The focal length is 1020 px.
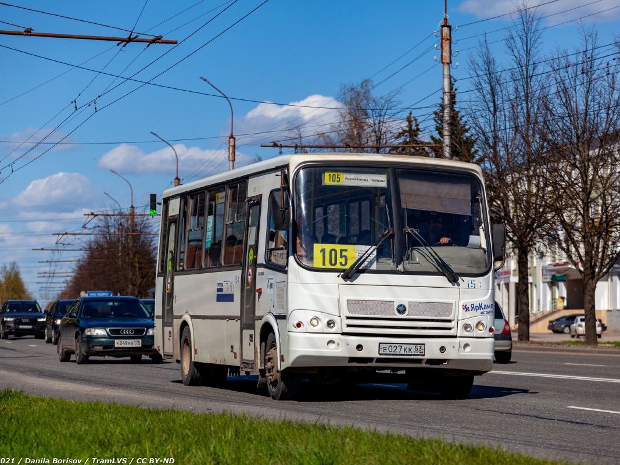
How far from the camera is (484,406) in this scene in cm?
1212

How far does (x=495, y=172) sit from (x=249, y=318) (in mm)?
26185

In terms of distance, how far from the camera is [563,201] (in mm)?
36484

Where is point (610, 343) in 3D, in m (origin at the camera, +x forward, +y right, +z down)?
(37.12, 11.01, 4.08)

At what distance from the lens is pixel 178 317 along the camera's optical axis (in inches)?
675

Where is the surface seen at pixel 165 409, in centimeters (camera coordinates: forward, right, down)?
(1032, -147, 179)

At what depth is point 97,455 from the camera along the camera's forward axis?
6.92 metres

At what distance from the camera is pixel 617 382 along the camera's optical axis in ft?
53.6

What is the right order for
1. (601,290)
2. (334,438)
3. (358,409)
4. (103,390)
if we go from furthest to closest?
(601,290)
(103,390)
(358,409)
(334,438)

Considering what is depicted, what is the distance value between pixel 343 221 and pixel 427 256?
1163 millimetres

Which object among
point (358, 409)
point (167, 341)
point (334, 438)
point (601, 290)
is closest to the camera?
point (334, 438)

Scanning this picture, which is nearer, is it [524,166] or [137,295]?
[524,166]

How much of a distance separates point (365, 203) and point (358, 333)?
1.63 m

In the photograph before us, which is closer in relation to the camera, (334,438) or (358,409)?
(334,438)

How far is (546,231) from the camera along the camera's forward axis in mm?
38174

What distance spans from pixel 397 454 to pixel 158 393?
8.05 m

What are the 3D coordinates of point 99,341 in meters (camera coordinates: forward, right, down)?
(24.11, -4.99, 2.58)

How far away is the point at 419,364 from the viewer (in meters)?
12.4

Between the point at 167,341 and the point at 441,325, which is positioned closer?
the point at 441,325

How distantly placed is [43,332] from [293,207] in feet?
127

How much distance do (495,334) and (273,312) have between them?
12.4m

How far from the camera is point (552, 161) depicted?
3630 cm

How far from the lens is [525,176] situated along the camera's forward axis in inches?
1480
